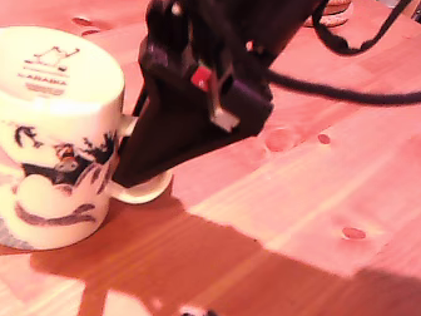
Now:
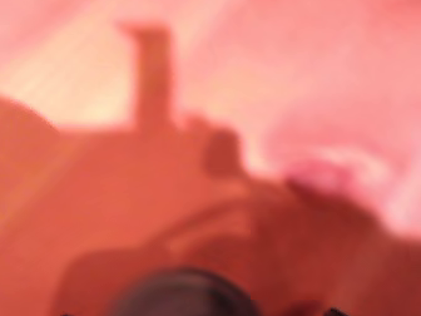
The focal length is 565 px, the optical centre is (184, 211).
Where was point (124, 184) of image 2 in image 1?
hidden
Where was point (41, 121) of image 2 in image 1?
hidden
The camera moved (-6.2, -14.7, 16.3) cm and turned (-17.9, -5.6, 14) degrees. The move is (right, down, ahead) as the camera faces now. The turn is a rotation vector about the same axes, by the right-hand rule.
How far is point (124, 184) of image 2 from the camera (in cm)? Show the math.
Match in image 1: hidden, so can't triangulate
Depth ≈ 18.7 cm
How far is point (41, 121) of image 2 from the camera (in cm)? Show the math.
Match in image 1: hidden, so can't triangulate
Depth ≈ 19.9 cm
